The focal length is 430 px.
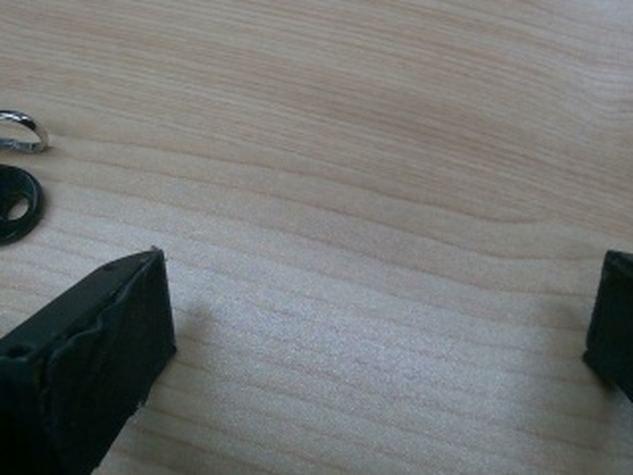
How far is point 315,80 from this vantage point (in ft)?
0.437

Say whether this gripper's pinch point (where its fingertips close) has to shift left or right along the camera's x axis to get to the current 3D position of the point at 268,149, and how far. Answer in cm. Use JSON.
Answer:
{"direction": "left", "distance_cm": 2.9}

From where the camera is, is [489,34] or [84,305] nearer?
[84,305]

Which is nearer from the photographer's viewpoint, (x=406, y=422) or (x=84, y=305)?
(x=84, y=305)

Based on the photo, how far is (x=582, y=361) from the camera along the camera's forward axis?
9.3 cm

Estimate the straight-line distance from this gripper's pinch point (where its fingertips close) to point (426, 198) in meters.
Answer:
0.023

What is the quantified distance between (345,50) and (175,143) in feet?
0.203

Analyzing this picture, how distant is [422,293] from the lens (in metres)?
0.101

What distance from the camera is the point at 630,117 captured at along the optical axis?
12.3 cm

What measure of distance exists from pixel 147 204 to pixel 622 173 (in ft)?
0.425

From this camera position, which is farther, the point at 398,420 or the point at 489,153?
the point at 489,153

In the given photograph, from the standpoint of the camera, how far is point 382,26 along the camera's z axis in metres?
0.143

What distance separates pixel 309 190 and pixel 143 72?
0.069m

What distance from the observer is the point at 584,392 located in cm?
9.0

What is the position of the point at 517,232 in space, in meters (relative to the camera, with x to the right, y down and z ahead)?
(0.052, -0.001, 0.107)

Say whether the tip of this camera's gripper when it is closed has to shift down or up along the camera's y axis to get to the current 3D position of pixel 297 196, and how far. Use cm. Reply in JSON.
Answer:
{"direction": "up", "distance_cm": 1.9}

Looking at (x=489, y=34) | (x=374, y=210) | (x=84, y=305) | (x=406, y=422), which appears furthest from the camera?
(x=489, y=34)

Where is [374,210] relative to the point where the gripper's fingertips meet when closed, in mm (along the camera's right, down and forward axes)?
(0, -15, 0)

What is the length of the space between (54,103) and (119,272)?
8.7 cm

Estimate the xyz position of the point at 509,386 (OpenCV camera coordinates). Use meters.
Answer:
(0.042, 0.033, 0.091)

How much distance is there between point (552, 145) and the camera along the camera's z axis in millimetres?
119

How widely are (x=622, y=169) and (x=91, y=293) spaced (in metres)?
0.132

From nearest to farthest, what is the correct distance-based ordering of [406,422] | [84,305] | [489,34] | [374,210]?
[84,305]
[406,422]
[374,210]
[489,34]

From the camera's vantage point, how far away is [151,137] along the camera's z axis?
125mm

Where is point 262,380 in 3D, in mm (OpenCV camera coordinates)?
(-12, 31, 94)

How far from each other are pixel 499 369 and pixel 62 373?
82 mm

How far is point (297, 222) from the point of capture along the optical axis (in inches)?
4.36
